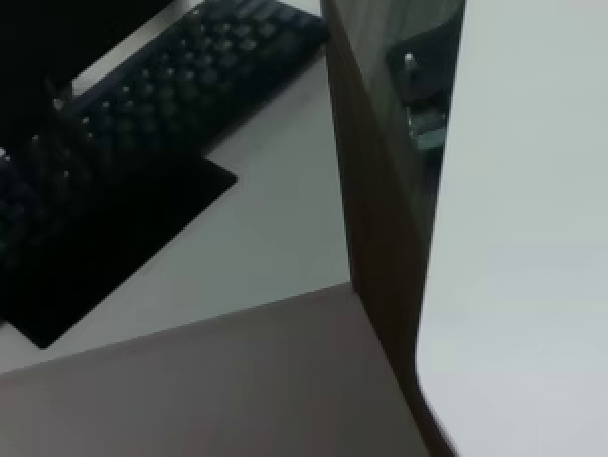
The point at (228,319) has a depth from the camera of 73.7 centimetres.
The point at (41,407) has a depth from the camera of 78.7 centimetres.
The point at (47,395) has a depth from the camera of 77.8 centimetres.
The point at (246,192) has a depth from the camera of 79.3 centimetres.
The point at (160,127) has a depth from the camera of 81.6 centimetres.
